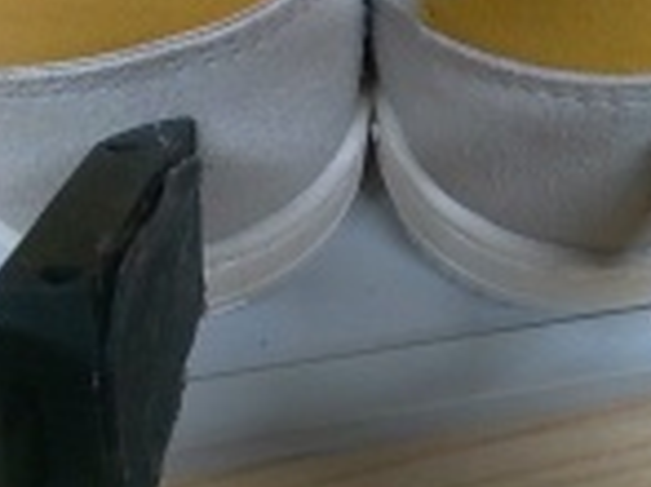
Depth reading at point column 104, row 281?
Close to 7.1 cm.
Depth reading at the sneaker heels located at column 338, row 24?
Close to 9.0 cm.
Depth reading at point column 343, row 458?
Close to 14.4 cm.
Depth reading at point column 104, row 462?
Close to 7.3 cm.
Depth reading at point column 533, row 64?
Close to 9.8 cm.
